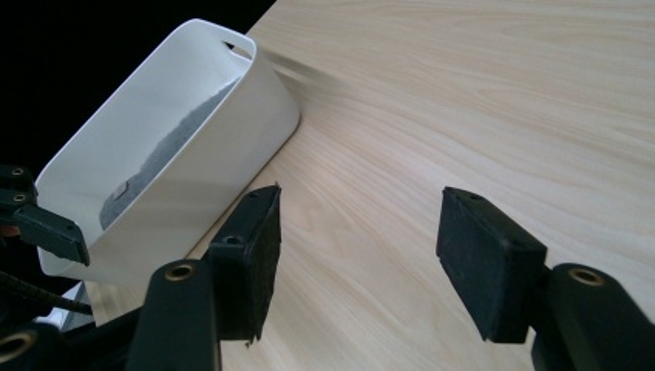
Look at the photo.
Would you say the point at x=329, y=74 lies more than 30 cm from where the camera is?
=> Yes.
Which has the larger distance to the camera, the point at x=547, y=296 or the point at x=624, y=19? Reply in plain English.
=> Farther: the point at x=624, y=19
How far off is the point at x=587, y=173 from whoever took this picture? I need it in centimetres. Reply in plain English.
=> 22.0 cm from the camera.
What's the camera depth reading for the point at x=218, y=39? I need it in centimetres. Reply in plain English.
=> The camera is 39.2 cm from the point at x=218, y=39.
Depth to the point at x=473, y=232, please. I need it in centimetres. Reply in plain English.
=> About 8.1 cm from the camera.
